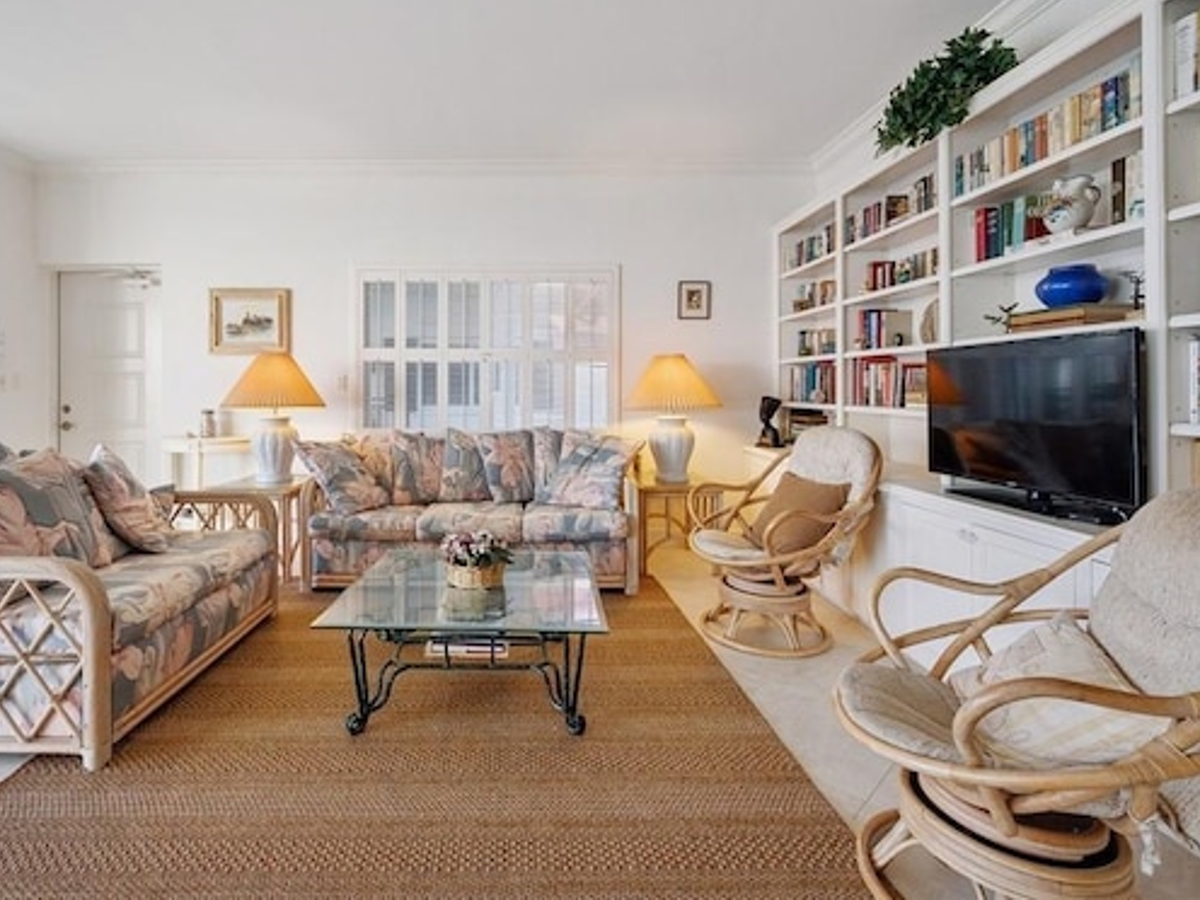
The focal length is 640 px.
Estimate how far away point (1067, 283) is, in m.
2.152
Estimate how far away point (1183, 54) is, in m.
1.742
